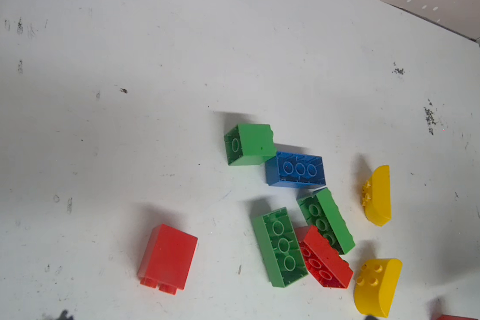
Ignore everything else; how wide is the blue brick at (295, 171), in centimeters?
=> It's about 3.6 cm across.
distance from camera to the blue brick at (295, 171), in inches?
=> It's about 12.2 in away.
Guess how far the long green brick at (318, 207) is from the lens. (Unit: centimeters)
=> Around 30.6 cm.
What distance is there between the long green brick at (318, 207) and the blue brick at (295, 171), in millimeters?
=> approx 42 mm
